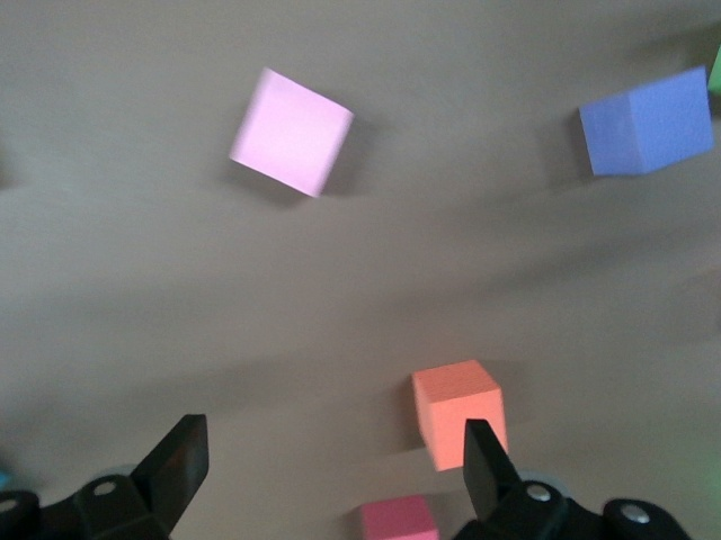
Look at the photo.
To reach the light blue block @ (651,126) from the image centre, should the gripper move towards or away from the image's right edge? Towards.
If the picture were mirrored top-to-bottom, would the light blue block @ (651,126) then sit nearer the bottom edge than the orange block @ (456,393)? Yes.
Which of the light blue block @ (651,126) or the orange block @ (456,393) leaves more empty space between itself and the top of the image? The orange block.
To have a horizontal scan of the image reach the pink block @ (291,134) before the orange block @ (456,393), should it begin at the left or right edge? Left.
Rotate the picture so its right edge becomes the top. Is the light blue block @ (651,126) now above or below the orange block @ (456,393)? Above.
